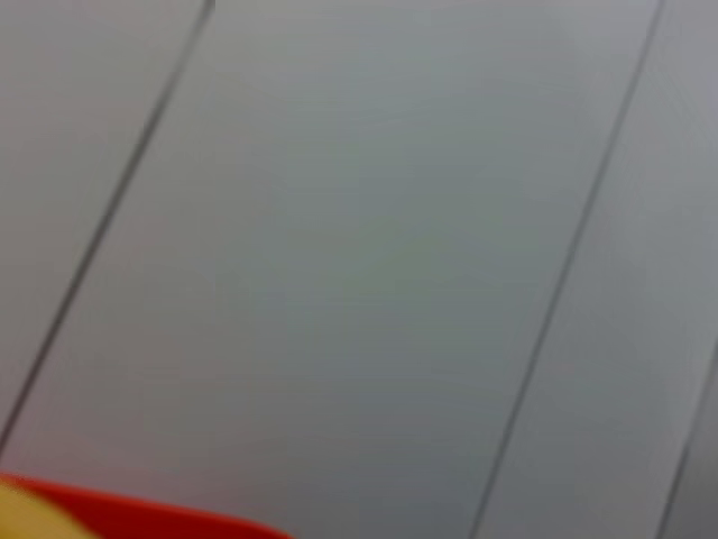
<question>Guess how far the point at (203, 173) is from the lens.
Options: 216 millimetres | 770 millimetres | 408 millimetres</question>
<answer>408 millimetres</answer>
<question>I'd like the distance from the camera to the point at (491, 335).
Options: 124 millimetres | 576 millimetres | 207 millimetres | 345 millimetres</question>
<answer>576 millimetres</answer>
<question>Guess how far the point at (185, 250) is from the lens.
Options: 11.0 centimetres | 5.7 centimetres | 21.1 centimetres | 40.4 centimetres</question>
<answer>40.4 centimetres</answer>
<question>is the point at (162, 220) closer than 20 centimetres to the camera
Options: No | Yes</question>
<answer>No</answer>
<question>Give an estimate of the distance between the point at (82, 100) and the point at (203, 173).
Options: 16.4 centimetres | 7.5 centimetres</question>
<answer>7.5 centimetres</answer>
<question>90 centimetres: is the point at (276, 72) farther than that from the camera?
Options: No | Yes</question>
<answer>No</answer>
